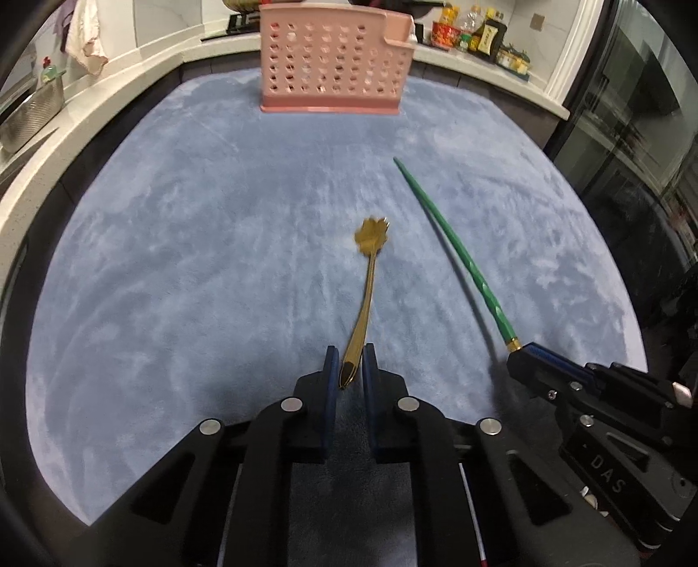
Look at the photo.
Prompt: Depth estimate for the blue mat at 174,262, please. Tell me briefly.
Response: 16.0 centimeters from the camera.

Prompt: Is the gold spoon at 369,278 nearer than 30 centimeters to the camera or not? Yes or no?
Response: yes

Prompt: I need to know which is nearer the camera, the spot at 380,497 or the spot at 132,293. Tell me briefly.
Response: Should be the spot at 380,497.

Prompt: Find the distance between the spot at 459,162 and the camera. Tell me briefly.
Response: Roughly 26.4 centimeters.

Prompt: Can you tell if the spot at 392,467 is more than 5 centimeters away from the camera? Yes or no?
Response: yes

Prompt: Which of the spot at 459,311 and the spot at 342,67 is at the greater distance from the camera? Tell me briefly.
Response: The spot at 342,67, by depth.

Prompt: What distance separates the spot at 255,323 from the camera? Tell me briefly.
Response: The depth is 14.9 centimeters.

